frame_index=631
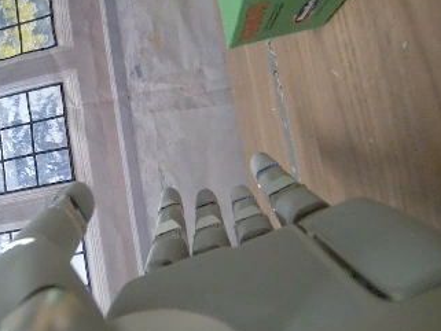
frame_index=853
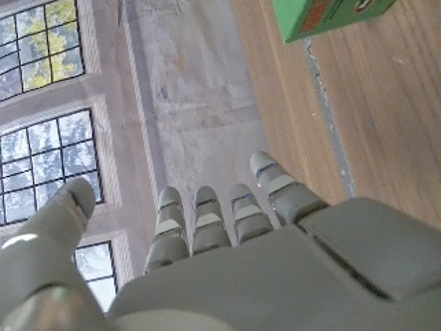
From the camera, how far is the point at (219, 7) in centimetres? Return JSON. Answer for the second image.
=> {"value_cm": 58.0}
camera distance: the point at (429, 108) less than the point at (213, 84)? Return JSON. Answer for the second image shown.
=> {"value": true}
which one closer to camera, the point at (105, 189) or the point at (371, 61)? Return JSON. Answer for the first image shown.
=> {"value": "point at (371, 61)"}
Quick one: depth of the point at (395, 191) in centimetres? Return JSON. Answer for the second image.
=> {"value_cm": 22.1}
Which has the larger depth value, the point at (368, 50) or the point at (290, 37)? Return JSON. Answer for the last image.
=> {"value": "point at (368, 50)"}
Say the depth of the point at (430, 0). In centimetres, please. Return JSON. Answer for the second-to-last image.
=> {"value_cm": 11.4}
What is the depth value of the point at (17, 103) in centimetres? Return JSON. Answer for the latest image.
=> {"value_cm": 56.4}
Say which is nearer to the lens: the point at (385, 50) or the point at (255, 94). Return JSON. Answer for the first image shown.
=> {"value": "point at (385, 50)"}
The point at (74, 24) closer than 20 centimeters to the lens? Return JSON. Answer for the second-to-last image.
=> {"value": false}
